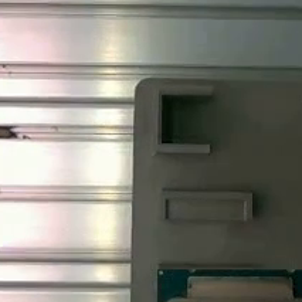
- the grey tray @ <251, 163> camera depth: 0.35 m
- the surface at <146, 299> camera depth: 0.36 m
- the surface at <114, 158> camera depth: 0.37 m
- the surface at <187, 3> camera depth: 0.36 m
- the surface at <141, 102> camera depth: 0.36 m
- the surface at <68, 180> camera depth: 0.37 m
